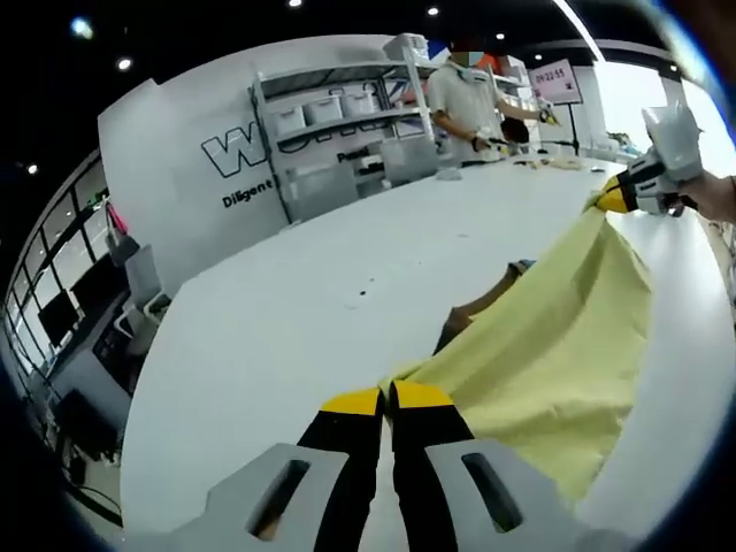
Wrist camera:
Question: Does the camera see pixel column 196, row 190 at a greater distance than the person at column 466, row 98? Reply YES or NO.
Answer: YES

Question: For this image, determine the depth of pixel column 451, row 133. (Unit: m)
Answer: Roughly 1.175m from the viewpoint.

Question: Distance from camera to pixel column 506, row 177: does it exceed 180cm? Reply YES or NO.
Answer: NO

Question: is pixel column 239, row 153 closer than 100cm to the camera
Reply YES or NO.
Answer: NO

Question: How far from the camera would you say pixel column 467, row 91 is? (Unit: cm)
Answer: About 100.6cm.

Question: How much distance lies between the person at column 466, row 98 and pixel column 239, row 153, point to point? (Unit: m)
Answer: I'd say 2.051m.

